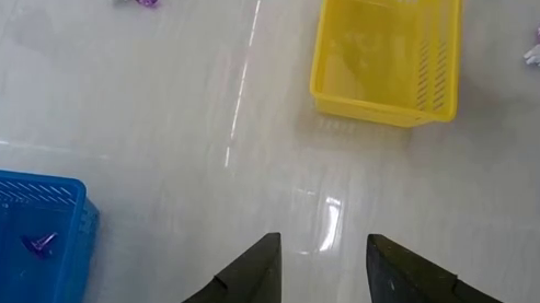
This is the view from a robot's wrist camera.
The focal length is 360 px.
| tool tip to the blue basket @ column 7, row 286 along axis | 12.6 cm |
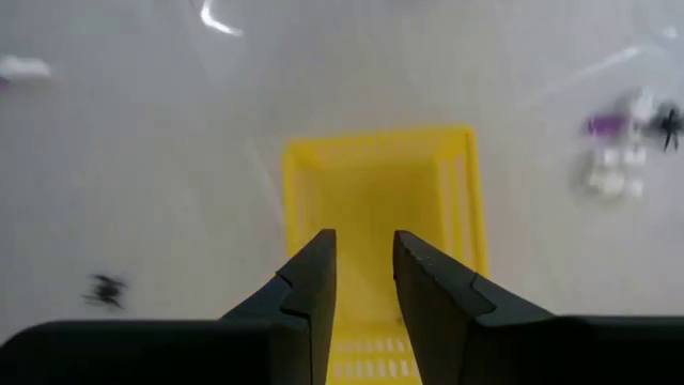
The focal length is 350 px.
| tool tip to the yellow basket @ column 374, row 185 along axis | 14.4 cm |
